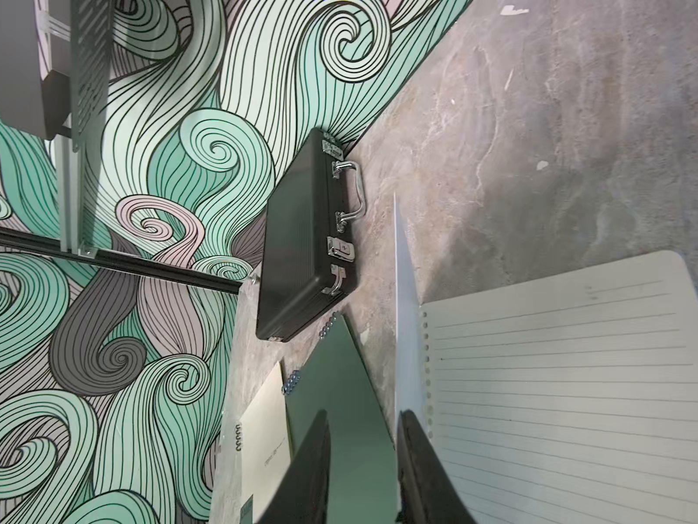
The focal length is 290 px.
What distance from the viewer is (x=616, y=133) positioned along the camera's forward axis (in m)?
0.196

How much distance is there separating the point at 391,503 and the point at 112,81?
61.9 centimetres

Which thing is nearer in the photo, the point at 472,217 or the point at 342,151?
the point at 472,217

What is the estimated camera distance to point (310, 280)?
366 millimetres

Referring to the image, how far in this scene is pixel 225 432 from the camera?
0.662m

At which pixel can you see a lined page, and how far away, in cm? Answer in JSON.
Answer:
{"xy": [568, 385], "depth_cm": 18.3}

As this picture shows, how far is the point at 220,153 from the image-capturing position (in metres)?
0.548

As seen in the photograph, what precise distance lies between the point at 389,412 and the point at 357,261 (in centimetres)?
18.3

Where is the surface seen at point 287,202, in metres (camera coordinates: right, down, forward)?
(-0.104, -0.096, 0.508)

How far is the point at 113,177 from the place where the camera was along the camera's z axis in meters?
0.573

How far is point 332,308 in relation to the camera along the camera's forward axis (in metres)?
0.430

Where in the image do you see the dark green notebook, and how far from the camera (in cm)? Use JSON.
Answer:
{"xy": [341, 409], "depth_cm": 35.0}

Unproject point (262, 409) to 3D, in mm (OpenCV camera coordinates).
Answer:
(-151, 241, 523)

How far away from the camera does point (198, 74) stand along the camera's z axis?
0.444 m

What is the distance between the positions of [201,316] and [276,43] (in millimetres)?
662

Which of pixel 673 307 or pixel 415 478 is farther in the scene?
pixel 673 307

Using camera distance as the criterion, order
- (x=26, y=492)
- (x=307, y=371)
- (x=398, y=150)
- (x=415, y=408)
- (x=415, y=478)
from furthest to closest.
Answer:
(x=26, y=492), (x=307, y=371), (x=398, y=150), (x=415, y=408), (x=415, y=478)

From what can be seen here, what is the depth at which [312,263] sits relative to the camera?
0.374 meters

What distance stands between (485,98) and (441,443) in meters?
0.308
